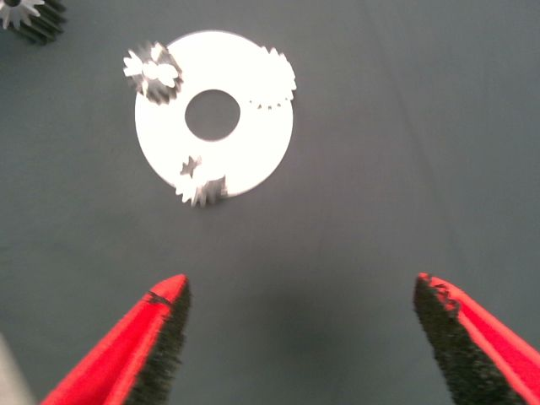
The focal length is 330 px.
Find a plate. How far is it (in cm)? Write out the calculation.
Location: (254, 143)
Edges: (135, 117), (293, 117)
Size in the image = 293 - 135 = 158 px
True size: about 13.9 cm
Distance from the camera = focal length * true size / size in the image = 330 * 13.9 / 158 = 29.0 cm
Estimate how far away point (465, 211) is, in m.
0.275
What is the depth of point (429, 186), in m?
0.275
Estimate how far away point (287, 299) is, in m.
0.292
